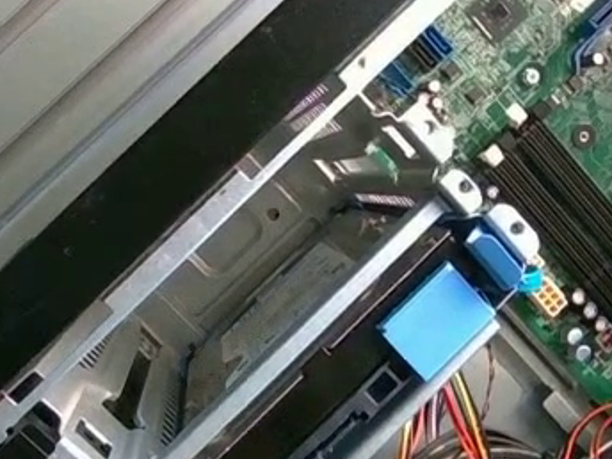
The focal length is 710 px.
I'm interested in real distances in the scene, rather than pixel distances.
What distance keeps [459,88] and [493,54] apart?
2.3 cm

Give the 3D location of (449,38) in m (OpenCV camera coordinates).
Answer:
(0.065, -0.087, 0.322)

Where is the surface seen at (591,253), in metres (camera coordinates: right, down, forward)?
(0.136, 0.012, 0.336)

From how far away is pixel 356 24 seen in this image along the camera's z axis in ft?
0.53

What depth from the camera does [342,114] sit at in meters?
0.21

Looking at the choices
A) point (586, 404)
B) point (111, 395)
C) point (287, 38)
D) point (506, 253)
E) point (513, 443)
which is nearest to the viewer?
point (287, 38)

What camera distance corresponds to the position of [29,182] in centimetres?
32.1

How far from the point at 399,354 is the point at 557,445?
0.691 feet

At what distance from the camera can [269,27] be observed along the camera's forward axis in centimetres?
15.9

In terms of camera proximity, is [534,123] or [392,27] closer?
[392,27]

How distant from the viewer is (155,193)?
6.20 inches

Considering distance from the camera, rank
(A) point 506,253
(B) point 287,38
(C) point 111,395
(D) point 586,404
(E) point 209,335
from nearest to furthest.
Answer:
(B) point 287,38 → (A) point 506,253 → (C) point 111,395 → (E) point 209,335 → (D) point 586,404

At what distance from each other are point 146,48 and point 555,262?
0.712 ft

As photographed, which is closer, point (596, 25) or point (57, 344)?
point (57, 344)

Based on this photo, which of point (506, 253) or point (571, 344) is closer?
point (506, 253)

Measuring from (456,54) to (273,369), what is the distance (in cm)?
19.8

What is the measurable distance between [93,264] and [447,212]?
0.09m

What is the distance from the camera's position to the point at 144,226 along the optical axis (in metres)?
0.16

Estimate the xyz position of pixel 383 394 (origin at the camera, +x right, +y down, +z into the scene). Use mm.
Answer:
(21, 44, 190)

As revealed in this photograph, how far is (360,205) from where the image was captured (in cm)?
30.6

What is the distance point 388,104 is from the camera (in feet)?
1.05

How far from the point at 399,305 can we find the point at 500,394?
0.19 meters

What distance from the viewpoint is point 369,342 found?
187 millimetres
